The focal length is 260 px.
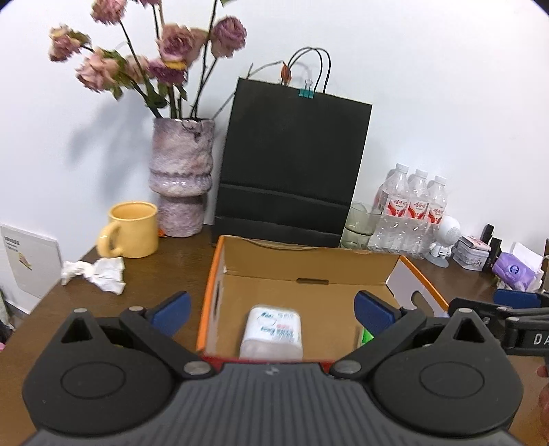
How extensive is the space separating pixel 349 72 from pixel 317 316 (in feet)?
1.65

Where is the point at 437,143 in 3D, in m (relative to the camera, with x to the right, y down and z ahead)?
(0.425, -0.223, 0.535)

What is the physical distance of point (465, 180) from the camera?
0.57m

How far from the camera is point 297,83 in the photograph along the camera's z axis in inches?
19.24

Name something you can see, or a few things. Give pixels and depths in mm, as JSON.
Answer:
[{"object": "black paper bag", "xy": [291, 165], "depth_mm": 455}, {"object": "yellow mug", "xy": [132, 229], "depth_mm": 386}, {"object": "open cardboard box", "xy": [308, 271], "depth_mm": 430}, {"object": "white tissue pack", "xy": [272, 331], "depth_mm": 262}]

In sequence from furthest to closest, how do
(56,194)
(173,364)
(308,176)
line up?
(56,194) > (308,176) > (173,364)

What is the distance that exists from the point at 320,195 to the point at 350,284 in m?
0.17

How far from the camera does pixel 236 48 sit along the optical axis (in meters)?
0.33

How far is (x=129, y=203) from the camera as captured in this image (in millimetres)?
447

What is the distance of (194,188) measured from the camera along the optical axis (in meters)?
0.47

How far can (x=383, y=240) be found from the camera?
0.60m

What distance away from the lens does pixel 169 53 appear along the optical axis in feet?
0.92

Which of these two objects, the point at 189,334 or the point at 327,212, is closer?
the point at 189,334

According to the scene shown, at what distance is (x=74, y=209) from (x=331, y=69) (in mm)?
779

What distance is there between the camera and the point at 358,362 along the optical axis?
0.06m

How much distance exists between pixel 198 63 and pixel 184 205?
31.8 cm

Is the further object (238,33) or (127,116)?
(127,116)

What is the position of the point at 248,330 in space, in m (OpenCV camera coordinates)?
(-0.026, 0.109, 0.263)
